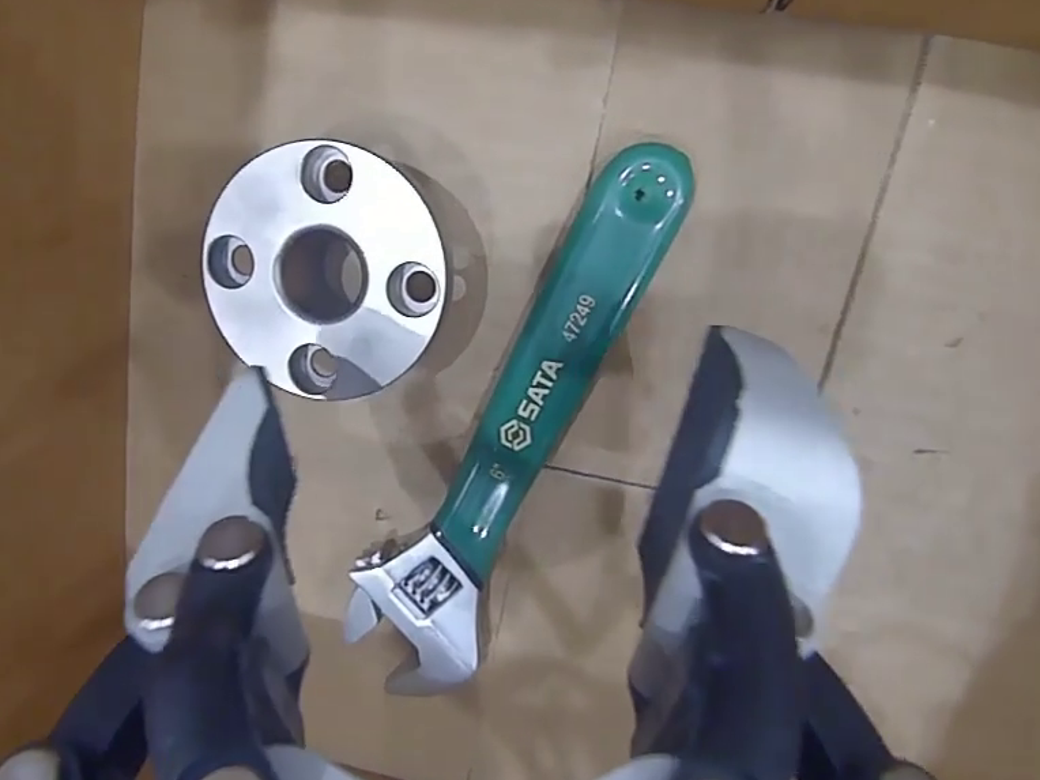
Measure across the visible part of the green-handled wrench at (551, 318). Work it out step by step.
True size ~ 13.3 cm
Edges: (406, 637), (630, 147)
Apparent size = sqrt((630 - 406)**2 + (637 - 147)**2) = 539 px
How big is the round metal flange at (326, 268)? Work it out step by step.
True size ~ 5.5 cm
Edges: (326, 139), (326, 398)
Apparent size = 398 - 139 = 259 px
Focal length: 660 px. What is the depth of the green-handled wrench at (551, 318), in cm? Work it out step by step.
Distance from the camera = focal length * true size / apparent size = 660 * 13.3 / 539 = 16.3 cm
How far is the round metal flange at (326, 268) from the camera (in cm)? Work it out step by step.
Distance from the camera = focal length * true size / apparent size = 660 * 5.5 / 259 = 14.0 cm
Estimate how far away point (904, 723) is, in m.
0.165
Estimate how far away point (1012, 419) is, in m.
0.144
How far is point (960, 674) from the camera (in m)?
0.159
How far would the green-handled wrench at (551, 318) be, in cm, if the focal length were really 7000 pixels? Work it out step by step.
Distance from the camera = focal length * true size / apparent size = 7000 * 13.3 / 539 = 172.7 cm
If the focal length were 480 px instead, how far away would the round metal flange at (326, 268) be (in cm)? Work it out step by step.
Distance from the camera = focal length * true size / apparent size = 480 * 5.5 / 259 = 10.2 cm
